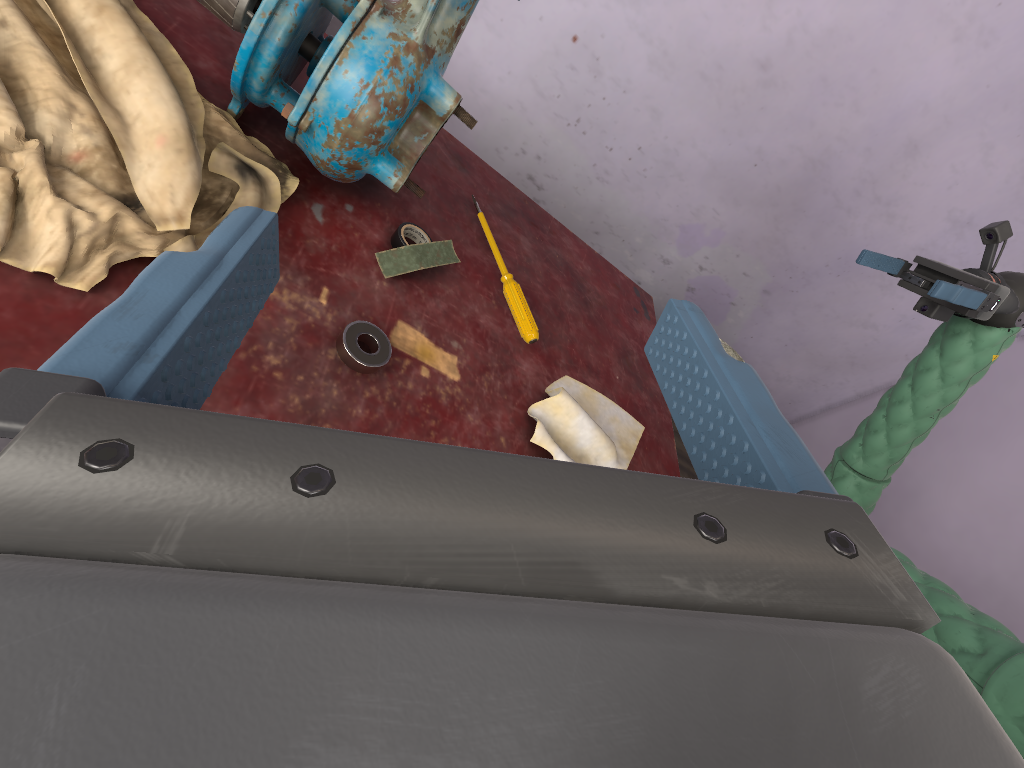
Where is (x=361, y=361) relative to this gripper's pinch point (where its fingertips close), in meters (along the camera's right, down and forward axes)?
(-0.120, 0.009, 0.292)

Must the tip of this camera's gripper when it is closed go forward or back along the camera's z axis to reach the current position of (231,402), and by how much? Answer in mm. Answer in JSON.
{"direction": "forward", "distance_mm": 218}

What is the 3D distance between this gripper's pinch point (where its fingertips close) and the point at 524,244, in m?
0.613

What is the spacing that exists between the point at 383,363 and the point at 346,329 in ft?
0.140

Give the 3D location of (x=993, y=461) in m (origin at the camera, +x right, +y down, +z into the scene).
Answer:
(1.358, 0.219, 1.452)

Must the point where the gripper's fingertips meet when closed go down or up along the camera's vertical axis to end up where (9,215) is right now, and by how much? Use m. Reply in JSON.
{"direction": "up", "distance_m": 0.076}

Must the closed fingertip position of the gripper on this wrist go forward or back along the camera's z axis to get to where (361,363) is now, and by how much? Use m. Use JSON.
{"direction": "forward", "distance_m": 0.291}

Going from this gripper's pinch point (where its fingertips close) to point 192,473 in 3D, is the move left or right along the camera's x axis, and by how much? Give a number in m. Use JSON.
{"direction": "left", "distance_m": 0.025}

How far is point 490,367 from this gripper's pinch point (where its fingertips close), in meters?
0.422

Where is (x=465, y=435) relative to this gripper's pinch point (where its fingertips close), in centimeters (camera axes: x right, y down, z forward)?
(-3.7, 7.8, 35.2)

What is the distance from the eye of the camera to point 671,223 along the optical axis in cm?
128.7

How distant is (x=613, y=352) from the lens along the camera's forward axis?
771mm

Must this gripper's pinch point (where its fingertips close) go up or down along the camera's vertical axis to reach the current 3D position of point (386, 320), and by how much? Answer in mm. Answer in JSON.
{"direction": "up", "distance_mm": 34}

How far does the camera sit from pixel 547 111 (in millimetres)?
1086

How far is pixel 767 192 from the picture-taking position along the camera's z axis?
1.205 metres

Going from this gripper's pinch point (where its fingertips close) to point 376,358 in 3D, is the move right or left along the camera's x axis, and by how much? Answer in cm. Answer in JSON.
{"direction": "left", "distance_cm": 11.1}

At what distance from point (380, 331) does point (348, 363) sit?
45 mm

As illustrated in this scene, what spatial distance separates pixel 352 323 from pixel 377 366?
44mm

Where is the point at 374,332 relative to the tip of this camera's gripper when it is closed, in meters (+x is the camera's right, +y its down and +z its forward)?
(-0.116, -0.019, 0.316)

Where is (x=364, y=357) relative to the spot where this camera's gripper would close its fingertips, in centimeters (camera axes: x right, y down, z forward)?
(-11.9, 0.5, 29.6)
